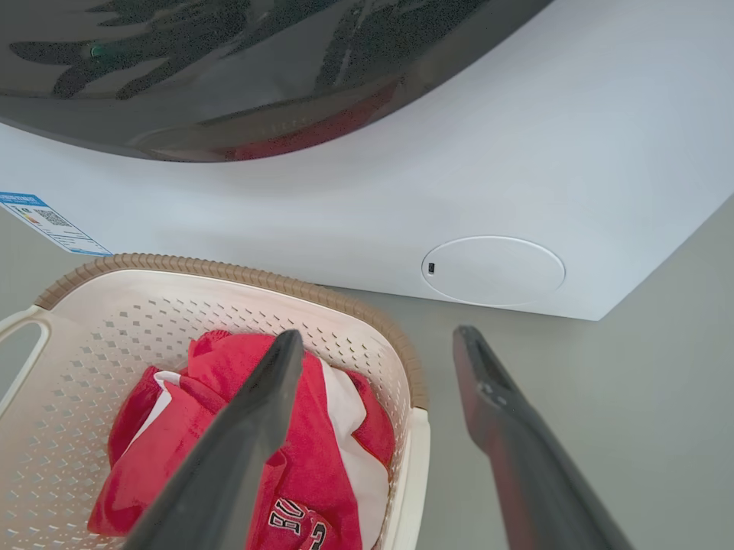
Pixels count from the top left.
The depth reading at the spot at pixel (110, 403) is 30.4 cm.
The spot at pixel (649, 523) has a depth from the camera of 29.1 cm.
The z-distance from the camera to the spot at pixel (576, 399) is 35.1 cm.
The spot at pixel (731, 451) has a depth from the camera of 30.8 cm.
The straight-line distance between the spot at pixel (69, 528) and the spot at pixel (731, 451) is 55.1 cm.
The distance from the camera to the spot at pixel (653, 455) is 31.8 cm.
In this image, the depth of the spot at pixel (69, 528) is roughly 25.8 cm.
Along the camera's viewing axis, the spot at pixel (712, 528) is 28.1 cm out.
